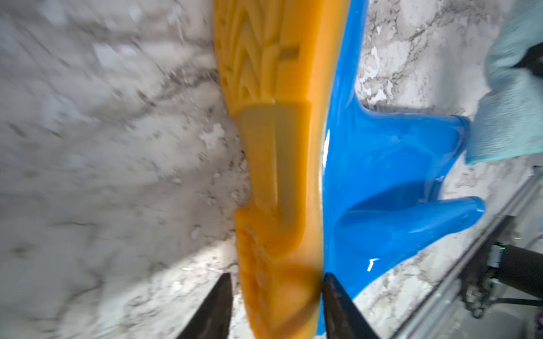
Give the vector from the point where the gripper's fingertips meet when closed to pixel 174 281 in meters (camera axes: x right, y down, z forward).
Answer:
(-0.062, 0.013, 0.023)

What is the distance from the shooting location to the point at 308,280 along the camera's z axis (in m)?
0.08

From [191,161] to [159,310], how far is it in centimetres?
8.8

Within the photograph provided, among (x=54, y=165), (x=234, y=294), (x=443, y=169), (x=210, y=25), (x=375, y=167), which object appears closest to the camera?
(x=54, y=165)

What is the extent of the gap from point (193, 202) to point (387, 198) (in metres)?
0.17

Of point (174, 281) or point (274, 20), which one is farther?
point (174, 281)

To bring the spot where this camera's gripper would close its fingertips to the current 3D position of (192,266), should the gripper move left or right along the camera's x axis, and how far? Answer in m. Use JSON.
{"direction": "left", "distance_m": 0.052}

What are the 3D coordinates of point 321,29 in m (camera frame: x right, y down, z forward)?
(0.015, -0.042, 0.059)

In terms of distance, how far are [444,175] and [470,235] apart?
0.16 m

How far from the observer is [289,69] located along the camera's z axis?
63 millimetres

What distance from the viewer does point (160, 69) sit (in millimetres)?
108

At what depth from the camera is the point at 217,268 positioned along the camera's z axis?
0.426 feet

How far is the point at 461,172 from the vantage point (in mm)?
281

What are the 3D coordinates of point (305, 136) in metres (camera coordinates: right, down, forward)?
(0.012, -0.012, 0.069)

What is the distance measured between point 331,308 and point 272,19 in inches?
3.94

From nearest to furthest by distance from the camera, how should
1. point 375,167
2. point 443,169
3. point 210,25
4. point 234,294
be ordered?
point 210,25 < point 234,294 < point 375,167 < point 443,169

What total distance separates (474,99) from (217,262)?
398 mm

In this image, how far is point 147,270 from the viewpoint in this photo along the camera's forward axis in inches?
4.40

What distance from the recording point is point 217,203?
12.7 cm

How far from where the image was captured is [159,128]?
0.11m

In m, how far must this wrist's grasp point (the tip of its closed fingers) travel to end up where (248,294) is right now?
0.02

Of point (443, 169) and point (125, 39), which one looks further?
point (443, 169)

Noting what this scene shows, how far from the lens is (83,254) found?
0.324ft

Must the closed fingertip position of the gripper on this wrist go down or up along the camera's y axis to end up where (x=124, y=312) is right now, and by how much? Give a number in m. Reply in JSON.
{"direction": "down", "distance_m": 0.024}

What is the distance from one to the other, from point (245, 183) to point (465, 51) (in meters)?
0.34

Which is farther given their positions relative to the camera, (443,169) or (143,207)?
(443,169)

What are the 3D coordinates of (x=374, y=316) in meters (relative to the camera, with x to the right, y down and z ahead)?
(0.114, 0.153, 0.216)
